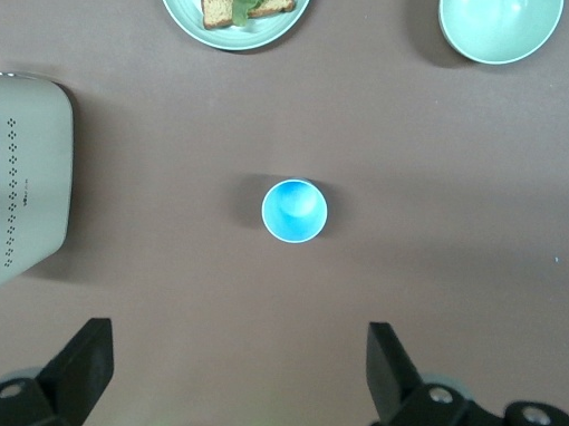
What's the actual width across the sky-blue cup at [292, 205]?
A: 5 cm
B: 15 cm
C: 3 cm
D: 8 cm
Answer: D: 8 cm
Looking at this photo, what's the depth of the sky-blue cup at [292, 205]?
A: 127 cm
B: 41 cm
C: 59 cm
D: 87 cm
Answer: C: 59 cm
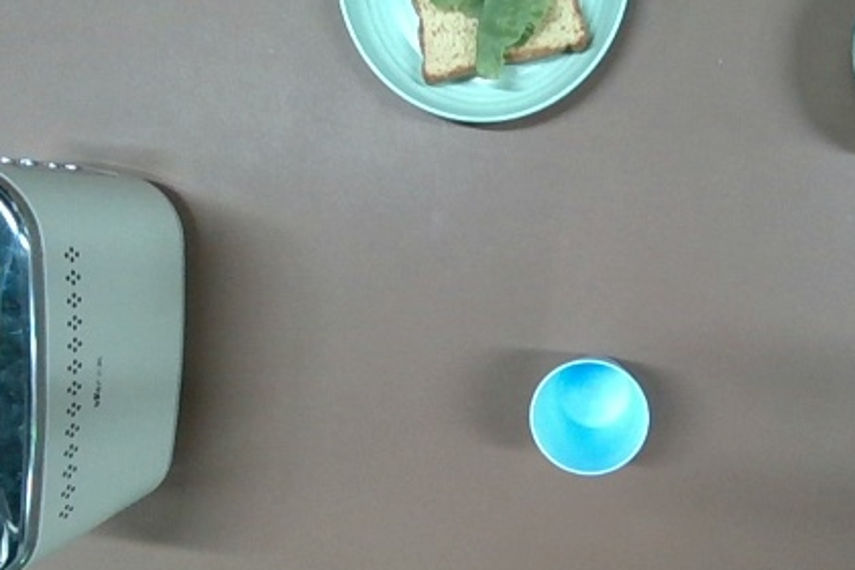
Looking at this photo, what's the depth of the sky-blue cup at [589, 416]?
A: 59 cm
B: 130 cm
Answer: A: 59 cm
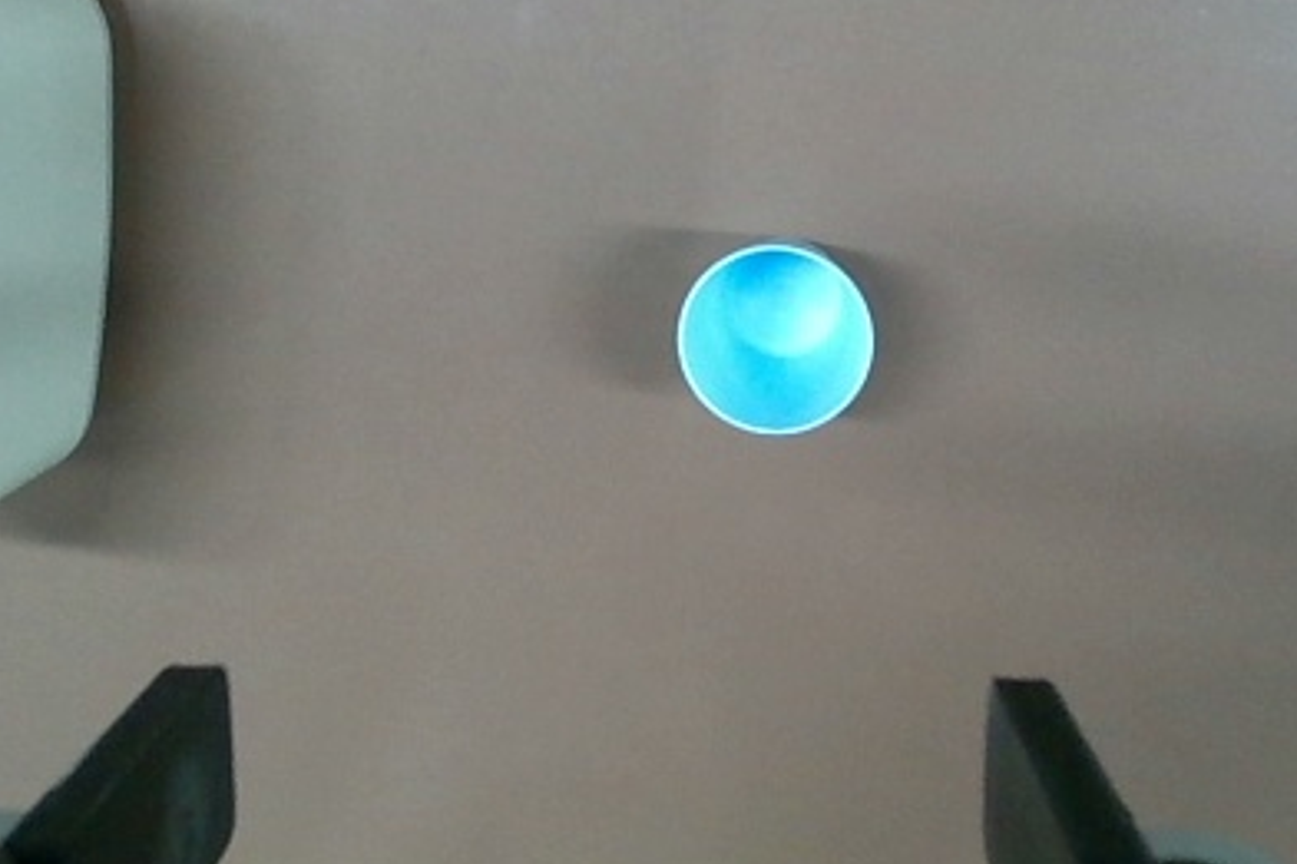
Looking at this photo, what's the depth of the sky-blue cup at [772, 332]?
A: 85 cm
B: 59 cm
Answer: B: 59 cm
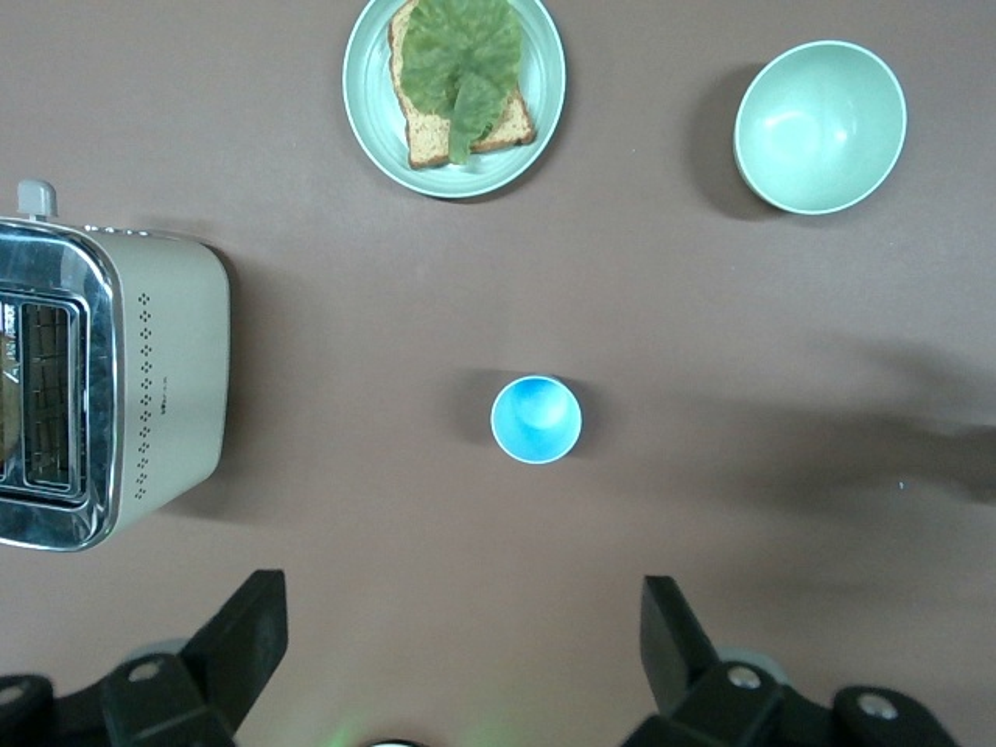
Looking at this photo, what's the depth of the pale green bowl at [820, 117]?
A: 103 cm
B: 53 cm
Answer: B: 53 cm
